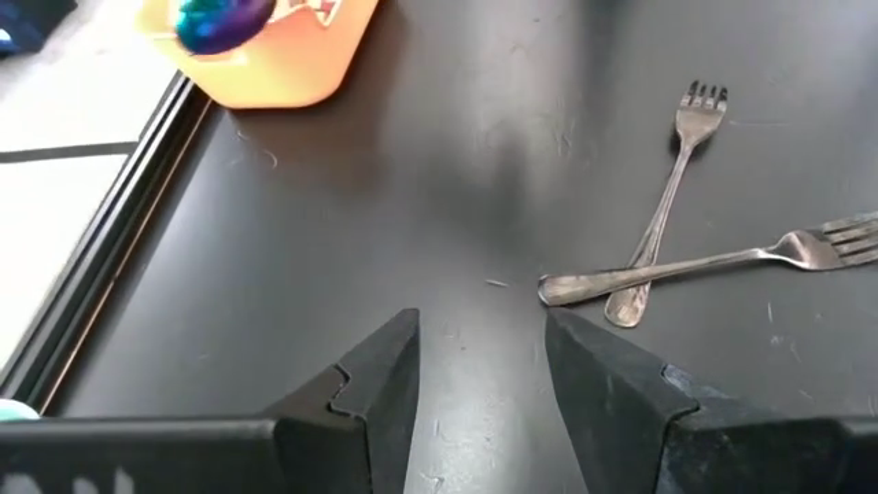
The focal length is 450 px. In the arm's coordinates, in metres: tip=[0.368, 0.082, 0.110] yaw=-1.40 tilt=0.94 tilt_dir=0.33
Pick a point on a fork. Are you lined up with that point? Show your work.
Fork: at (837, 246)
Going straight down, the gripper lands at: (520, 424)
Gap right in the picture ≈ 0.159 m
Gap up in the picture ≈ 0.072 m
Picture right, in the arm's axes = (cos(yaw), sin(yaw)) = (cos(-1.40), sin(-1.40)) = (0.170, -0.985)
Picture up, in the arm's axes = (-sin(yaw), cos(yaw)) = (0.985, 0.170)
Move = gap right · picture right + gap up · picture up = 0.159 · (0.170, -0.985) + 0.072 · (0.985, 0.170) = (0.098, -0.144) m
New position = tip + move = (0.368, 0.082) + (0.098, -0.144) = (0.466, -0.062) m
Distance to move = √(0.098² + (-0.144)²) = 0.174 m
Lined up (within 0.02 m)? 0.174 ≥ 0.02, so no
